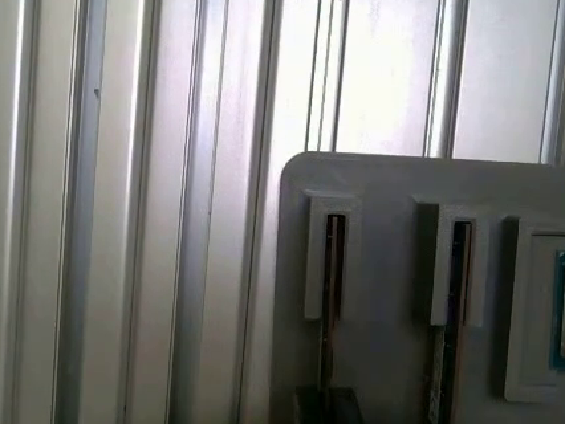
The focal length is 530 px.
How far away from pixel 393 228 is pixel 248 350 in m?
0.063

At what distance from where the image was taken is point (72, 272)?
0.176 meters

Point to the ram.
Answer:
(332, 284)

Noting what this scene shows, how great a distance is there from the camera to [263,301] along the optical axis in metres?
0.175

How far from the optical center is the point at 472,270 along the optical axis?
15.1cm

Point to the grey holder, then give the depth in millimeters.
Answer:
(393,190), 167 millimeters

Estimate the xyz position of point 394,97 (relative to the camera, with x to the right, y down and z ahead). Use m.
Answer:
(0.037, -0.038, 0.174)

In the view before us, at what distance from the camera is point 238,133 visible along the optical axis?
175 mm

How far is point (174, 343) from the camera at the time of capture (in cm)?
17.5

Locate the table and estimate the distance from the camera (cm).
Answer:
(61, 184), 17.6 cm

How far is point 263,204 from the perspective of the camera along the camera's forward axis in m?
0.175

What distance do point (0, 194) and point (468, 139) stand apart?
0.516 ft

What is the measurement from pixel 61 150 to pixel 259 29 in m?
0.077

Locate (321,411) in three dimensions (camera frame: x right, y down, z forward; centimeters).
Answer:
(1.1, 5.6, 14.4)

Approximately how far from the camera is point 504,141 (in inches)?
6.84

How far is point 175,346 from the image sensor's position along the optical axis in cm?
17.5

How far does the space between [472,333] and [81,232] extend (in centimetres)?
13.3
